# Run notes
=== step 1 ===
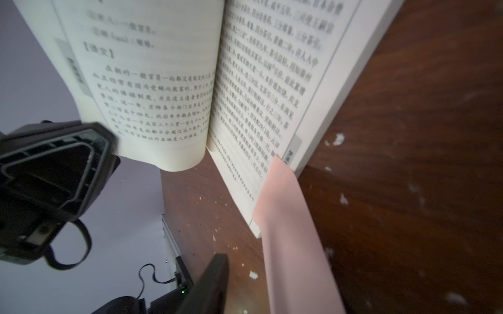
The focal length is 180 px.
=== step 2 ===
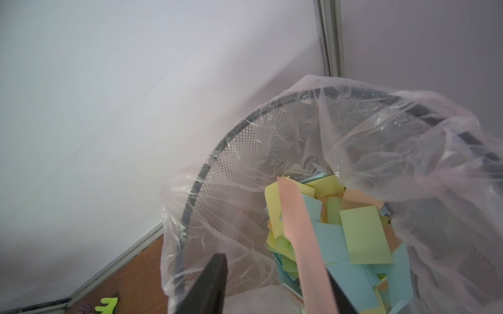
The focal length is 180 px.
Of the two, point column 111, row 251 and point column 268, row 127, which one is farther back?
point column 111, row 251
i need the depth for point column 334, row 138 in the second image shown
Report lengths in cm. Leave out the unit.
18.4
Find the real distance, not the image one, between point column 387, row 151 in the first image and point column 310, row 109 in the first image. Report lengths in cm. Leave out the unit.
3.4
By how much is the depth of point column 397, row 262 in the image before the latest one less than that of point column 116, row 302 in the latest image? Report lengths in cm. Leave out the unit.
45.5
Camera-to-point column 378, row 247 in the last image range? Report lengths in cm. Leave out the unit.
23.1
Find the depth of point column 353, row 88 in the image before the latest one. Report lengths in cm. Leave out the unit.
7.0
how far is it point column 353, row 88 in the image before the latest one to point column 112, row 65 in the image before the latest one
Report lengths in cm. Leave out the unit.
11.9
